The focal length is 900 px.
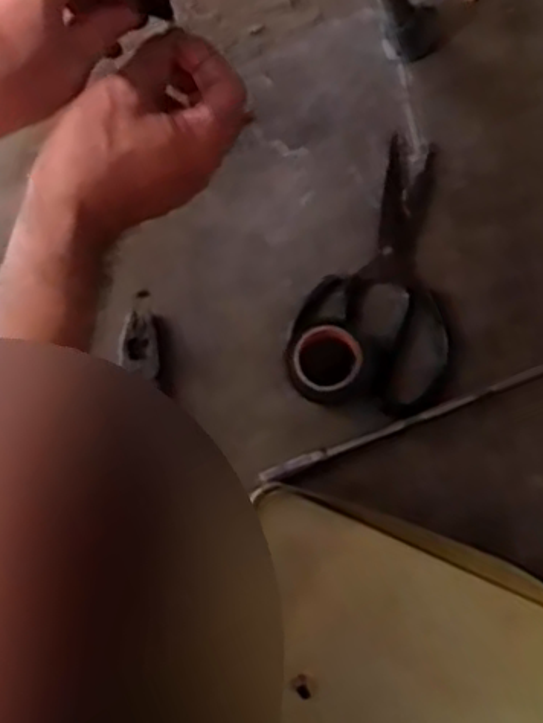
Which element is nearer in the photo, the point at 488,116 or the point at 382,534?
the point at 382,534

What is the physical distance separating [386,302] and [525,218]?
13.6 cm

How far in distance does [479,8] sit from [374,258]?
243 millimetres

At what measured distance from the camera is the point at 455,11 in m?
0.75

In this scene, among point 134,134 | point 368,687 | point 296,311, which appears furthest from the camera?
point 296,311

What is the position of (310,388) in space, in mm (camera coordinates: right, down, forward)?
(31, 20, 680)

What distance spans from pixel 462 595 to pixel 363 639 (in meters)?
0.08

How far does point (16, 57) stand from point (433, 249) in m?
0.38

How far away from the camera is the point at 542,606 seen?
63.3 cm

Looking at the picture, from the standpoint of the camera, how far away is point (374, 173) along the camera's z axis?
0.72m

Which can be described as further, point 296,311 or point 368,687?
point 296,311

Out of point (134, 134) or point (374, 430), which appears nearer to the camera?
point (134, 134)

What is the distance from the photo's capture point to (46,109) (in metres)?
0.44

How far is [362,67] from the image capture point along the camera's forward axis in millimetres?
746

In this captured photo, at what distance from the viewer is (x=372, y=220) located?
711 mm

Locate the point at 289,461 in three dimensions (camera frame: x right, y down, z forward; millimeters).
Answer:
(15, 73, 665)

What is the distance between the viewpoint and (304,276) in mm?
708

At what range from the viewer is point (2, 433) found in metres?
0.39

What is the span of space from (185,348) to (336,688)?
0.28 m

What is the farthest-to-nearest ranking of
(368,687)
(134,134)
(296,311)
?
(296,311)
(368,687)
(134,134)

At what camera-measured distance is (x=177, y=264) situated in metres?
0.72

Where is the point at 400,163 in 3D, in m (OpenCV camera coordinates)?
(0.106, -0.159, 0.719)

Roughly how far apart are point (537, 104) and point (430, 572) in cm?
39.4
